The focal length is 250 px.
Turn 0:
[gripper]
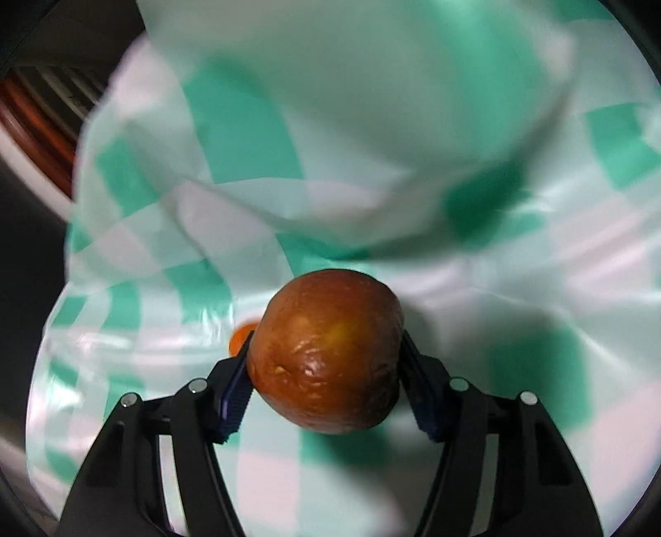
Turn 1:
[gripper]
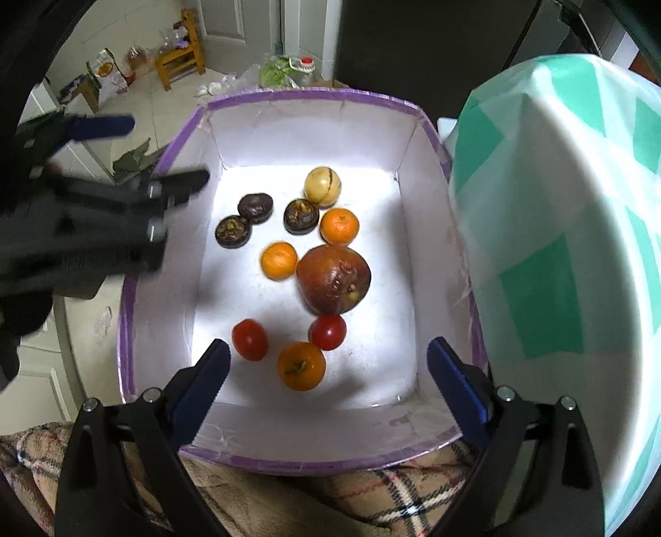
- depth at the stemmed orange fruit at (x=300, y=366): 8.4 inches
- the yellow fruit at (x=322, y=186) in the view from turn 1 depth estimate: 10.0 inches
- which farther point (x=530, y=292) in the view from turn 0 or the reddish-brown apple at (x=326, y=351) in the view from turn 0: point (x=530, y=292) in the view from turn 0
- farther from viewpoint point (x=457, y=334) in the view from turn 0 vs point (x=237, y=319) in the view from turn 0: point (x=237, y=319) in the view from turn 0
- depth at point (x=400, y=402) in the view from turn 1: 9.0 inches
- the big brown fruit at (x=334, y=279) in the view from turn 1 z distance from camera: 8.1 inches
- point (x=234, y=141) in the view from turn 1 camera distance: 10.1 inches
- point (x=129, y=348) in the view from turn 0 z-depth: 7.2 inches
